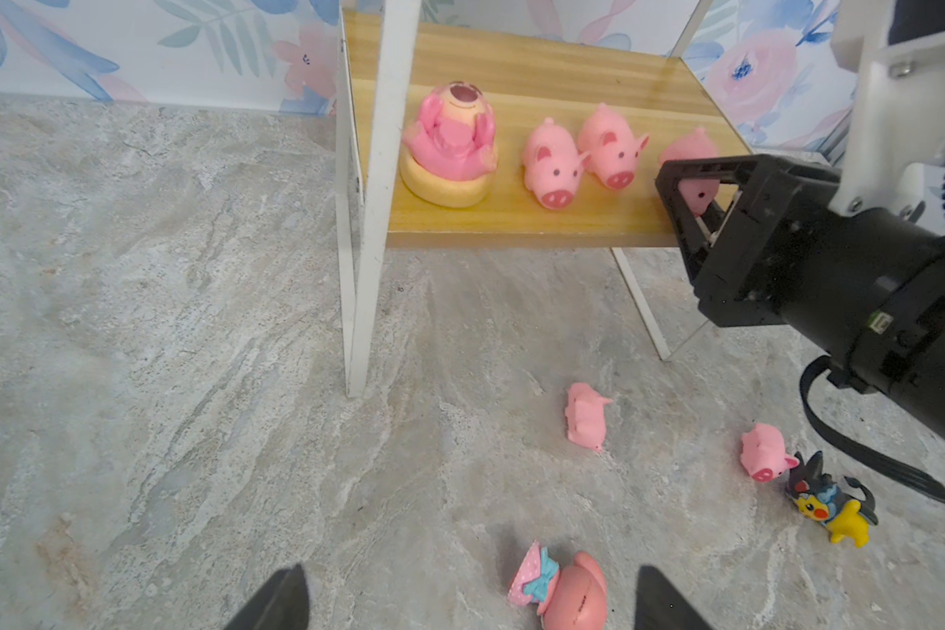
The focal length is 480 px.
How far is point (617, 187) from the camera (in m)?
0.289
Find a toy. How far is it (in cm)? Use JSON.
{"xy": [447, 167], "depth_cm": 23.3}
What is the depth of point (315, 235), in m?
0.426
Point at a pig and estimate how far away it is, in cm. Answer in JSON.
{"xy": [609, 143], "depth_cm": 27.8}
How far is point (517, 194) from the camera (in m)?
0.269
